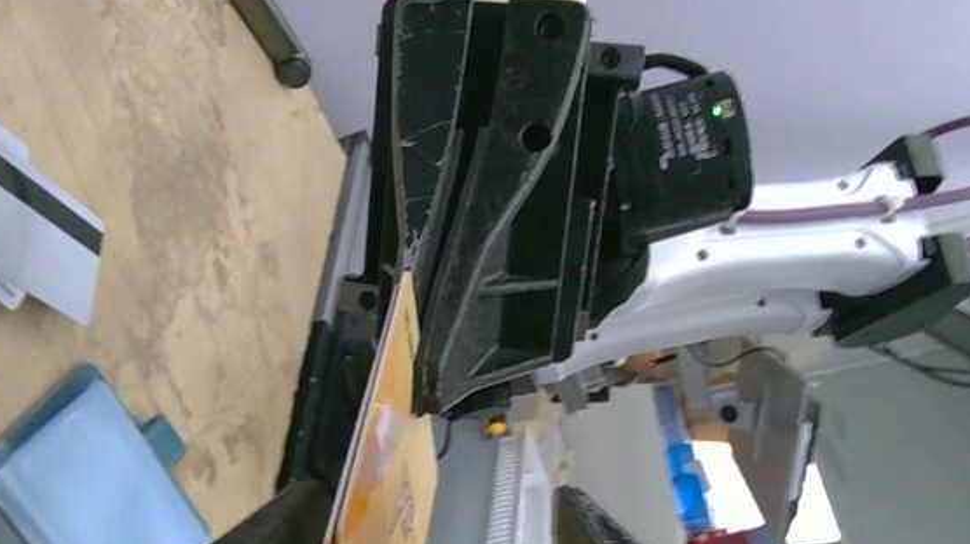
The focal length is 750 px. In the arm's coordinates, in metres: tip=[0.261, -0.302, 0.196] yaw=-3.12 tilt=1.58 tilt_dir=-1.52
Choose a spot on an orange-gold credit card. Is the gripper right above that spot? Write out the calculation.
Orange-gold credit card: pixel (384, 473)
Going straight down, the gripper lands at: (401, 506)
Offset right in the picture ≈ -0.016 m
Offset up in the picture ≈ -0.004 m
Picture right, in the arm's axes = (cos(yaw), sin(yaw)) = (cos(-3.12), sin(-3.12)) = (-1.000, -0.022)
Picture up, in the arm's axes = (-sin(yaw), cos(yaw)) = (0.022, -1.000)
Move = offset right × picture right + offset up × picture up = -0.016 × (-1.000, -0.022) + (-0.004) × (0.022, -1.000) = (0.016, 0.004) m
Goal = tip + move = (0.261, -0.302) + (0.016, 0.004) = (0.277, -0.298) m
Length of the move = √(0.016² + 0.004²) = 0.016 m
Lined up (within 0.02 m)? 0.016 < 0.02, so yes
